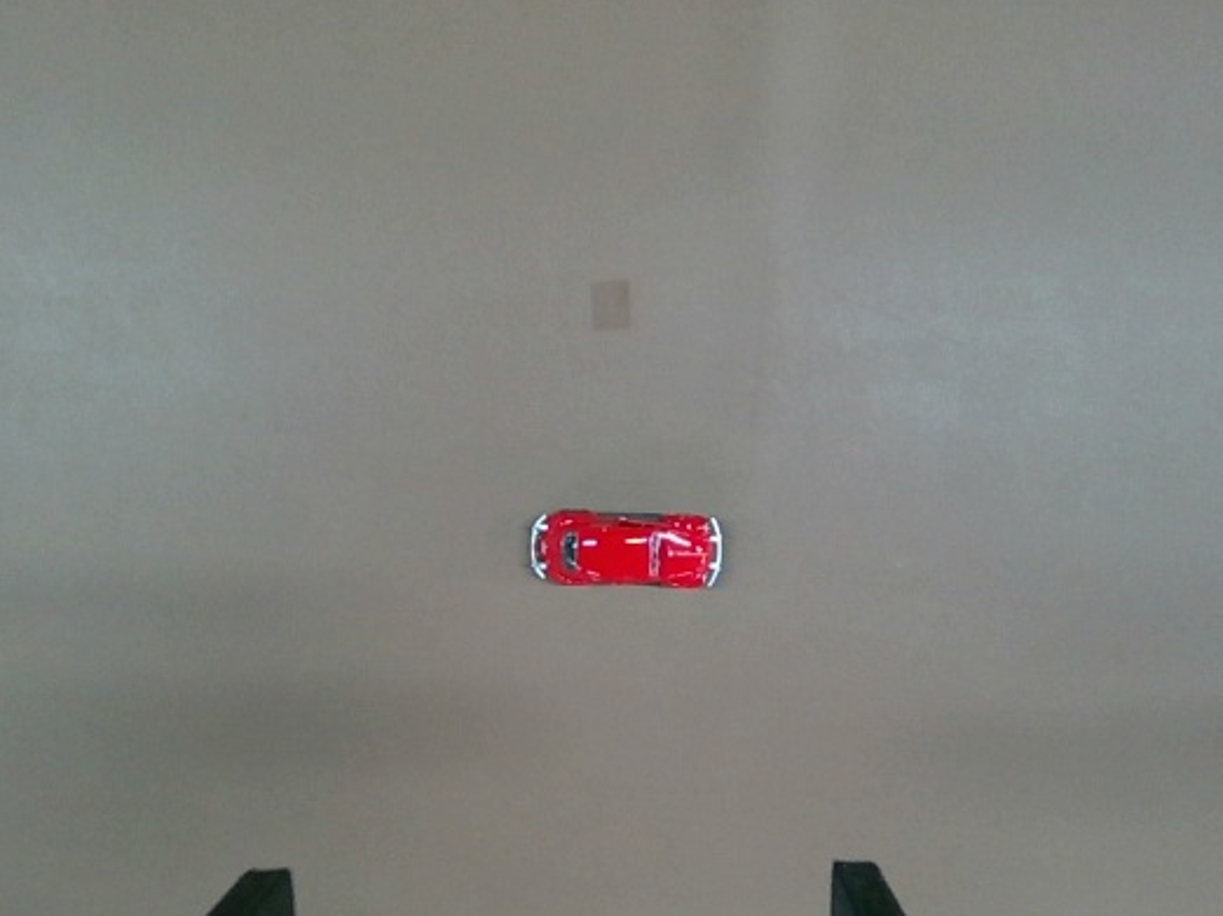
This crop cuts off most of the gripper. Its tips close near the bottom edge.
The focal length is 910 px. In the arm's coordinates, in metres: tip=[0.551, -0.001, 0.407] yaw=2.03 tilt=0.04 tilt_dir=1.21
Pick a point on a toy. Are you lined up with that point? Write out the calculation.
Toy: pixel (624, 549)
Going straight down, the gripper lands at: (592, 568)
Error right in the image ≈ 0.019 m
Error up in the image ≈ 0.012 m
Image right, in the arm's axes = (cos(yaw), sin(yaw)) = (cos(2.03), sin(2.03)) = (-0.443, 0.896)
Image up, in the arm's axes = (-sin(yaw), cos(yaw)) = (-0.896, -0.443)
Move = error right × image right + error up × image up = 0.019 × (-0.443, 0.896) + 0.012 × (-0.896, -0.443) = (-0.019, 0.012) m
Target = tip + move = (0.551, -0.001) + (-0.019, 0.012) = (0.532, 0.011) m
Length of the move = √((-0.019)² + 0.012²) = 0.022 m
Lined up (within 0.02 m)? 0.022 ≥ 0.02, so no
